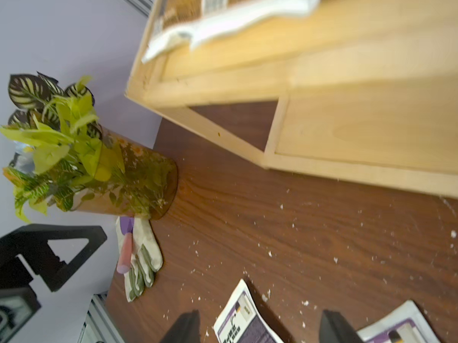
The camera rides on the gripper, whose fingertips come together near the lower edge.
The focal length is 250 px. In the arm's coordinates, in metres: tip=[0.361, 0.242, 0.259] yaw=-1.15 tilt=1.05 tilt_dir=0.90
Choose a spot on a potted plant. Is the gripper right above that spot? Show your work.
Potted plant: at (78, 163)
Where the gripper would land: (392, 314)
Error right in the image ≈ -0.387 m
Error up in the image ≈ 0.206 m
Image right, in the arm's axes = (cos(yaw), sin(yaw)) = (cos(-1.15), sin(-1.15)) = (0.408, -0.913)
Image up, in the arm's axes = (-sin(yaw), cos(yaw)) = (0.913, 0.408)
Move = error right × image right + error up × image up = -0.387 × (0.408, -0.913) + 0.206 × (0.913, 0.408) = (0.030, 0.437) m
Goal = tip + move = (0.361, 0.242) + (0.030, 0.437) = (0.391, 0.679) m
Length of the move = √(0.030² + 0.437²) = 0.438 m
Lined up (within 0.02 m)? 0.438 ≥ 0.02, so no
